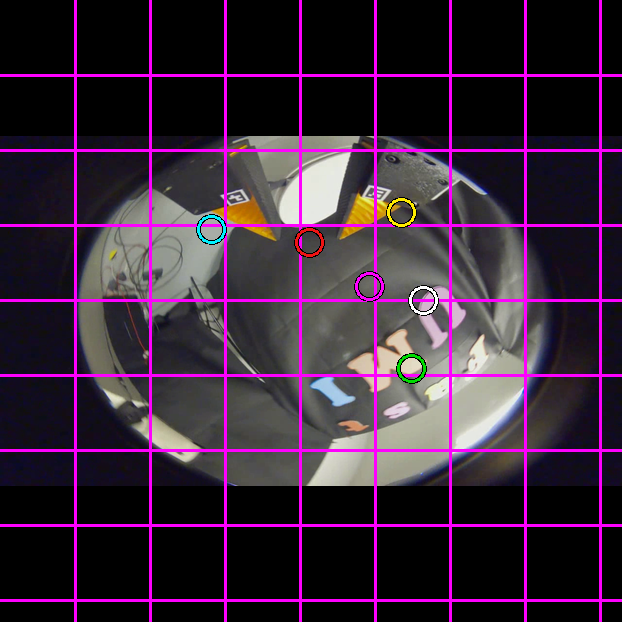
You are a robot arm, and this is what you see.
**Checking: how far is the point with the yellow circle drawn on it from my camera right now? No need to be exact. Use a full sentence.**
The point with the yellow circle drawn on it sits 0.55 m from the camera.

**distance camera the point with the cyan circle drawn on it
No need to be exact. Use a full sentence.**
Seen from the camera, the point with the cyan circle drawn on it lies at a depth of 0.53 m.

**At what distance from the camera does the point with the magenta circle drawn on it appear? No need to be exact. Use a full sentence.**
The point with the magenta circle drawn on it lies at roughly 0.66 m from the camera.

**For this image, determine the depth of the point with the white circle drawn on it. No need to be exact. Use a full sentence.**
The depth of the point with the white circle drawn on it is 0.64 m.

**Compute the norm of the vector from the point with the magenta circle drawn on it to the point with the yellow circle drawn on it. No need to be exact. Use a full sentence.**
Measured point to point, the point with the magenta circle drawn on it and the point with the yellow circle drawn on it are 0.53 m apart.

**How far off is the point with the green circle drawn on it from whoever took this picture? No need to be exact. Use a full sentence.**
The point with the green circle drawn on it is at a depth of 0.71 m.

